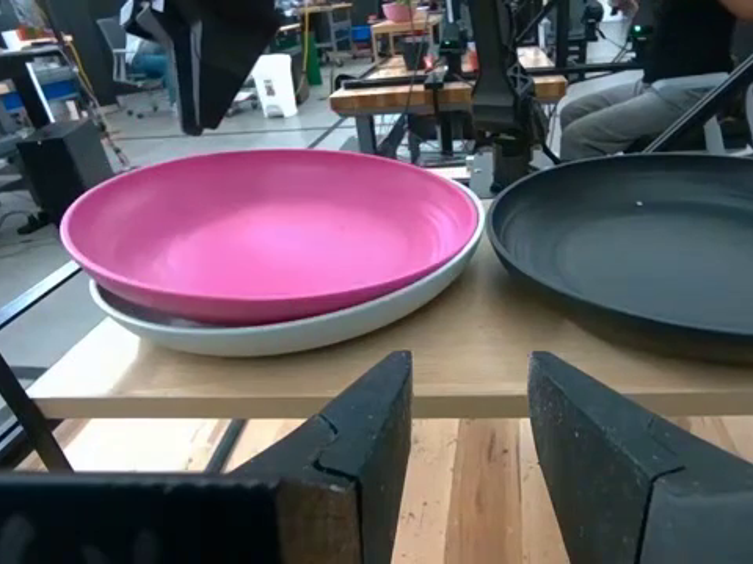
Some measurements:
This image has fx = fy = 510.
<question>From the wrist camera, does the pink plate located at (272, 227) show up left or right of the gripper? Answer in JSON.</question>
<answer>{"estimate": "left"}</answer>
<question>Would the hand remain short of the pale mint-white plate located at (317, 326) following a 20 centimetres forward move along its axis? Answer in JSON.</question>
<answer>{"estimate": false}</answer>
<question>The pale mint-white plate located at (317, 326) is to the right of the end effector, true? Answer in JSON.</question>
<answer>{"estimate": false}</answer>
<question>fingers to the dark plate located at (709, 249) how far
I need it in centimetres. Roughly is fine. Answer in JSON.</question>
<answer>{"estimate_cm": 22}</answer>
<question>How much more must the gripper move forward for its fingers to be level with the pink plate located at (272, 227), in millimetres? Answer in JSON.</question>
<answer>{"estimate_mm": 202}</answer>
